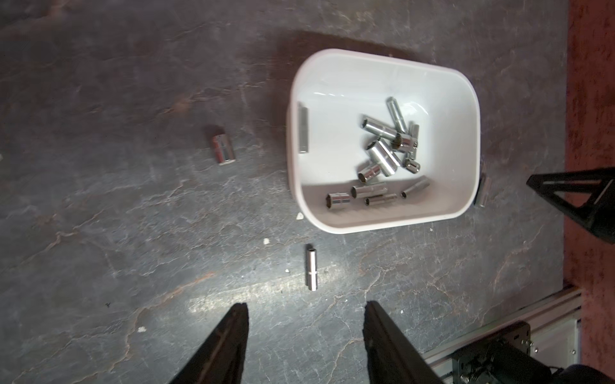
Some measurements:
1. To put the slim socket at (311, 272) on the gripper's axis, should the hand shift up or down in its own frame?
Down.
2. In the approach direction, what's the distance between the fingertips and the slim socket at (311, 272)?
~130 mm.
